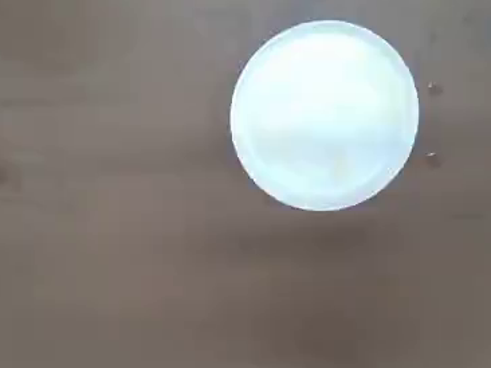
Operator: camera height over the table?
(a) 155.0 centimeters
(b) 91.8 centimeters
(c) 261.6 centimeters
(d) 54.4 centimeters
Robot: d
